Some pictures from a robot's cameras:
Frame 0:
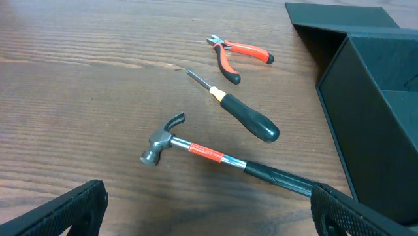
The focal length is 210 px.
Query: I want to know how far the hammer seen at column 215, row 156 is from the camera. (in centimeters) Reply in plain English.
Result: Along the camera's viewing axis, the hammer seen at column 215, row 156 is 21.1 centimetres out.
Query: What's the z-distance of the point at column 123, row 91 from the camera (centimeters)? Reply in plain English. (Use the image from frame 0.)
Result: The camera is separated from the point at column 123, row 91 by 27.0 centimetres.
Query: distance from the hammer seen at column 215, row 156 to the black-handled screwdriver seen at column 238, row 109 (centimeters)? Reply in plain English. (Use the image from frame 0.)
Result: The segment joining the hammer seen at column 215, row 156 and the black-handled screwdriver seen at column 238, row 109 has a length of 6.4 centimetres.
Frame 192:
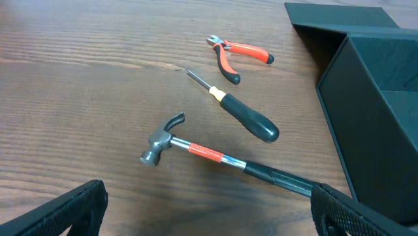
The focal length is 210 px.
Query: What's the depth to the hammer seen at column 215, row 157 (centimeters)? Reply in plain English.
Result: The depth of the hammer seen at column 215, row 157 is 21.1 centimetres.
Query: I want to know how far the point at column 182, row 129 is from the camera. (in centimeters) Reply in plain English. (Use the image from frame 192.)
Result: From where the picture was taken, the point at column 182, row 129 is about 24.0 centimetres away.
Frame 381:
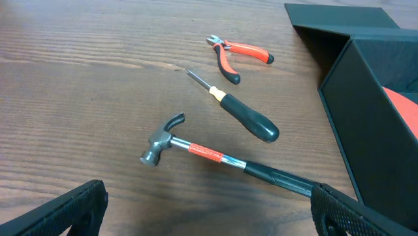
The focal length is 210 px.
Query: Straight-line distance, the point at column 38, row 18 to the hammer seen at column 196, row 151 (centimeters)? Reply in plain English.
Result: The Euclidean distance from the point at column 38, row 18 to the hammer seen at column 196, row 151 measures 38.3 centimetres.
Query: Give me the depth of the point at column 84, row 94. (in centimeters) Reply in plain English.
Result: The distance between the lens and the point at column 84, row 94 is 26.5 centimetres.
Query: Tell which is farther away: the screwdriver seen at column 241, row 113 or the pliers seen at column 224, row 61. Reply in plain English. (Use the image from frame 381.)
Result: Between the screwdriver seen at column 241, row 113 and the pliers seen at column 224, row 61, the greater distance from the camera belongs to the pliers.
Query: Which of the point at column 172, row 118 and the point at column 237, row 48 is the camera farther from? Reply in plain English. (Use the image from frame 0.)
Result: From the camera's viewpoint, the farther of the point at column 172, row 118 and the point at column 237, row 48 is the point at column 237, row 48.
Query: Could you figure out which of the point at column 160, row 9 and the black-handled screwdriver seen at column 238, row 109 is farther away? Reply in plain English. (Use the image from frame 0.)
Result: Of the two, the point at column 160, row 9 and the black-handled screwdriver seen at column 238, row 109, the farther is the point at column 160, row 9.
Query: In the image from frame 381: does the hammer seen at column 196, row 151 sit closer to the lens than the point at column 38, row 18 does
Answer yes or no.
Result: Yes
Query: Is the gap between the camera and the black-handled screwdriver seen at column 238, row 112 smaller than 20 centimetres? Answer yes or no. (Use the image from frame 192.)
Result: No
